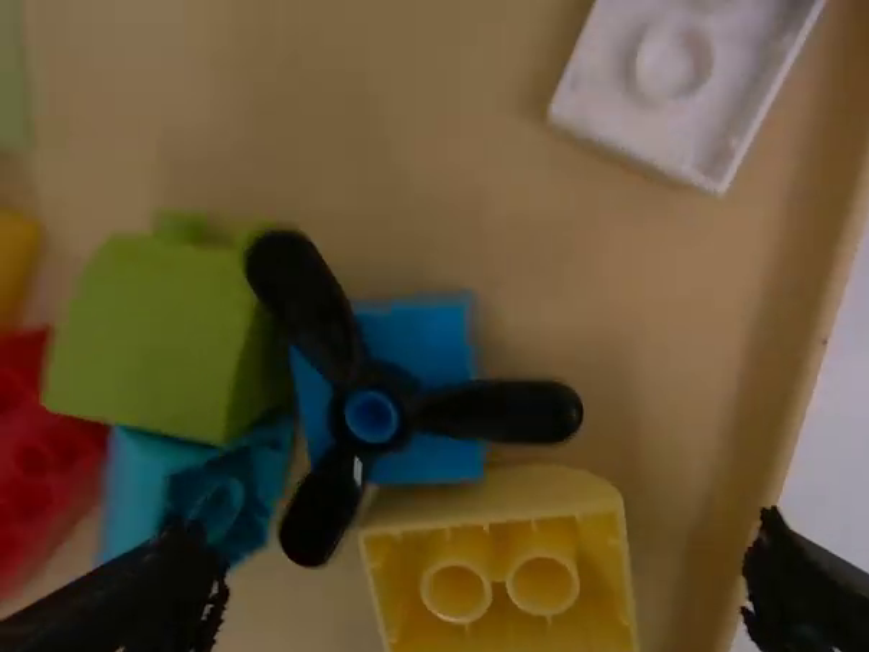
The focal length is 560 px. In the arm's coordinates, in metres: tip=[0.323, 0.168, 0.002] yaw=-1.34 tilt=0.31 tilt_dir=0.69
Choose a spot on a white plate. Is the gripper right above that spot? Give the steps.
White plate: pixel (676, 79)
Spot straight below the gripper: (480, 534)
Offset right in the image ≈ 0.032 m
Offset up in the image ≈ 0.078 m
Image right, in the arm's axes = (cos(yaw), sin(yaw)) = (cos(-1.34), sin(-1.34)) = (0.229, -0.973)
Image up, in the arm's axes = (-sin(yaw), cos(yaw)) = (0.973, 0.229)
Move = offset right · image right + offset up · image up = 0.032 · (0.229, -0.973) + 0.078 · (0.973, 0.229) = (0.083, -0.013) m
New position = tip + move = (0.323, 0.168) + (0.083, -0.013) = (0.406, 0.155) m
Length of the move = √(0.083² + (-0.013)²) = 0.084 m
Lined up (within 0.02 m)? 0.084 ≥ 0.02, so no
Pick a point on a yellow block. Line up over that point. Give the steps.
Yellow block: pixel (501, 570)
Spot straight below the gripper: (480, 534)
Offset right in the image ≈ 0.003 m
Offset up in the image ≈ -0.007 m
Image right, in the arm's axes = (cos(yaw), sin(yaw)) = (cos(-1.34), sin(-1.34)) = (0.229, -0.973)
Image up, in the arm's axes = (-sin(yaw), cos(yaw)) = (0.973, 0.229)
Move = offset right · image right + offset up · image up = 0.003 · (0.229, -0.973) + (-0.007) · (0.973, 0.229) = (-0.006, -0.005) m
New position = tip + move = (0.323, 0.168) + (-0.006, -0.005) = (0.317, 0.163) m
Length of the move = √((-0.006)² + (-0.005)²) = 0.008 m
Lined up to begin with (within 0.02 m)? 0.008 < 0.02, so yes
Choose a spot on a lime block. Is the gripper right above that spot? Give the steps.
Lime block: pixel (166, 328)
Spot straight below the gripper: (480, 534)
Offset right in the image ≈ -0.051 m
Offset up in the image ≈ 0.039 m
Image right, in the arm's axes = (cos(yaw), sin(yaw)) = (cos(-1.34), sin(-1.34)) = (0.229, -0.973)
Image up, in the arm's axes = (-sin(yaw), cos(yaw)) = (0.973, 0.229)
Move = offset right · image right + offset up · image up = -0.051 · (0.229, -0.973) + 0.039 · (0.973, 0.229) = (0.026, 0.059) m
New position = tip + move = (0.323, 0.168) + (0.026, 0.059) = (0.349, 0.227) m
Length of the move = √(0.026² + 0.059²) = 0.064 m
Lined up (within 0.02 m)? 0.064 ≥ 0.02, so no
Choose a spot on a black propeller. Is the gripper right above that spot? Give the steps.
Black propeller: pixel (377, 415)
Spot straight below the gripper: (480, 534)
Offset right in the image ≈ -0.017 m
Offset up in the image ≈ 0.024 m
Image right, in the arm's axes = (cos(yaw), sin(yaw)) = (cos(-1.34), sin(-1.34)) = (0.229, -0.973)
Image up, in the arm's axes = (-sin(yaw), cos(yaw)) = (0.973, 0.229)
Move = offset right · image right + offset up · image up = -0.017 · (0.229, -0.973) + 0.024 · (0.973, 0.229) = (0.019, 0.022) m
New position = tip + move = (0.323, 0.168) + (0.019, 0.022) = (0.342, 0.190) m
Length of the move = √(0.019² + 0.022²) = 0.029 m
Lined up (within 0.02 m)? 0.029 ≥ 0.02, so no
